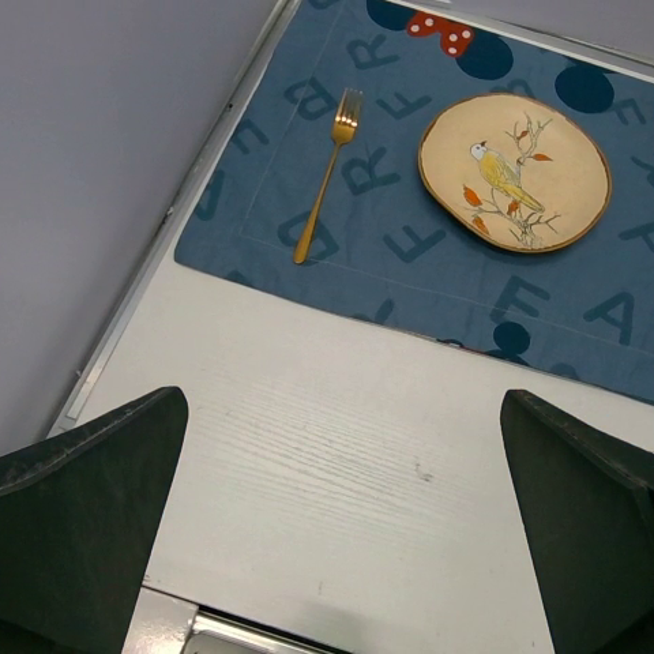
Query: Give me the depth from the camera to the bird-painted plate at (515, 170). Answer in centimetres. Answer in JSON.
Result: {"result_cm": 56.0}
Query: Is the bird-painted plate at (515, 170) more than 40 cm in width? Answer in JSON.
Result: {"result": false}
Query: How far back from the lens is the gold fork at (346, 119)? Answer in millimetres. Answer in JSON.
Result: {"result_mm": 569}
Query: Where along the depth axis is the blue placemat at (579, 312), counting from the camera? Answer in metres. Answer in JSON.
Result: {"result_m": 0.508}
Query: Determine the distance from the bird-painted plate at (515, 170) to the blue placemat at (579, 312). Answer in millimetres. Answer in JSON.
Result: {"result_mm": 167}
